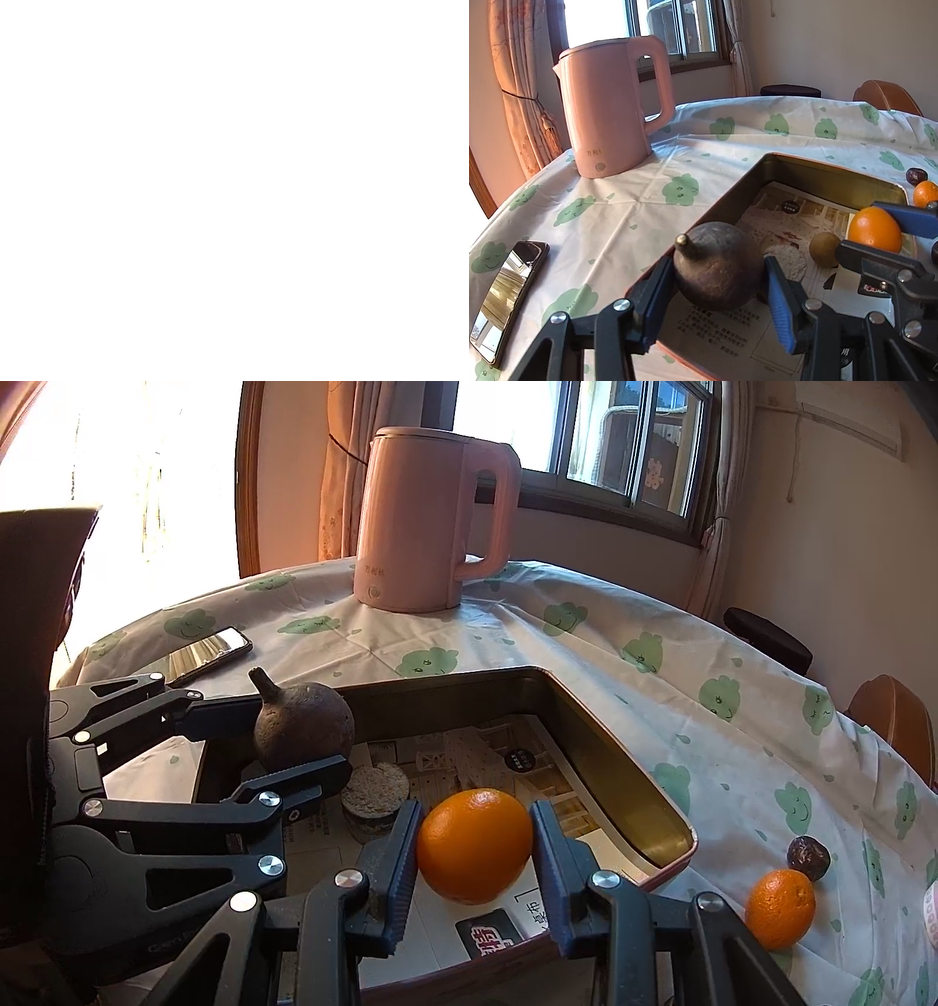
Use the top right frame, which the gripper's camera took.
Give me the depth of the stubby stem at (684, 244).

about 0.096 meters

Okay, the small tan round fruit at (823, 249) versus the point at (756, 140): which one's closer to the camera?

the small tan round fruit at (823, 249)

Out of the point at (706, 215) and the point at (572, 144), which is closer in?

the point at (706, 215)

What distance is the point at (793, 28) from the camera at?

about 1.778 meters

